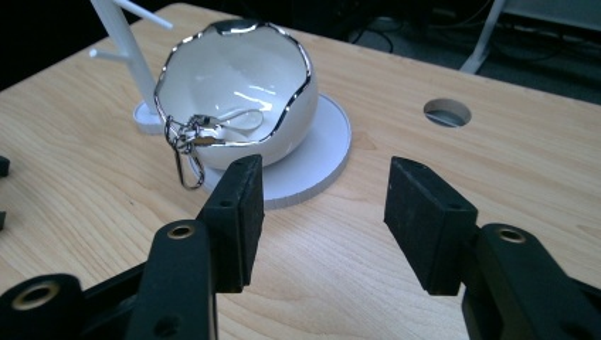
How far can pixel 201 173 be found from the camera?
245 millimetres

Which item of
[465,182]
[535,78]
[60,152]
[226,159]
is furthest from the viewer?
[535,78]

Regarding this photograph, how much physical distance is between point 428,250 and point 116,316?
72 millimetres

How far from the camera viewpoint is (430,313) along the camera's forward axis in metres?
0.210

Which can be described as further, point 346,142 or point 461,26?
point 461,26

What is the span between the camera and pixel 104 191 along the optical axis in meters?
0.305

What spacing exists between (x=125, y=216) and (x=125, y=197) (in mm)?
22

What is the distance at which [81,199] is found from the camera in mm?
301

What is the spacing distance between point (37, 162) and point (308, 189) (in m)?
0.311

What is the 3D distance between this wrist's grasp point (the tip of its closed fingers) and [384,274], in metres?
0.147

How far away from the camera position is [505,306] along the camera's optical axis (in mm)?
54

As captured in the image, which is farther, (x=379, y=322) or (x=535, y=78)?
(x=535, y=78)

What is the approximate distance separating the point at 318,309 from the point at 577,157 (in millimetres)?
277

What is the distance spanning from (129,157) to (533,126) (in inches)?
16.78

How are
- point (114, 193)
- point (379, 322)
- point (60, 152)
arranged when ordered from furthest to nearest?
point (60, 152)
point (114, 193)
point (379, 322)

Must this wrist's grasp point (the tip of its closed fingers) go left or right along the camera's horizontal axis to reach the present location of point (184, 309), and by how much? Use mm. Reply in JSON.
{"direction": "left", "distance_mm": 27}

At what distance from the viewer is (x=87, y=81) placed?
1.449 feet

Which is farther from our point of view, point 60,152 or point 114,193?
point 60,152

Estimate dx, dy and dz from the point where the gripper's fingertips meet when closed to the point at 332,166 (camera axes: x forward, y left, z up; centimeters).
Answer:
(16.9, -2.1, 0.9)

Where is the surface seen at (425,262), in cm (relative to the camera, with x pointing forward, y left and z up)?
(7.9, -3.3, -2.4)

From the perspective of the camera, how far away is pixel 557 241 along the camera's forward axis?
23.5cm

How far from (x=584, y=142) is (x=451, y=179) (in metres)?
0.142

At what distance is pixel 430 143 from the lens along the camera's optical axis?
0.310 metres

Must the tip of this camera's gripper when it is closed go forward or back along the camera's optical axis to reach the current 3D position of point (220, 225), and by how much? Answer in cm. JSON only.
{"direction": "back", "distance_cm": 3.9}

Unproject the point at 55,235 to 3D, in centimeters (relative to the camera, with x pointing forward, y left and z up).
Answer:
(27.7, 22.1, -6.0)

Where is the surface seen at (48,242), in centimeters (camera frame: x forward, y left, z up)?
(27.2, 22.3, -6.5)

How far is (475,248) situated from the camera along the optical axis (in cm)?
7.0
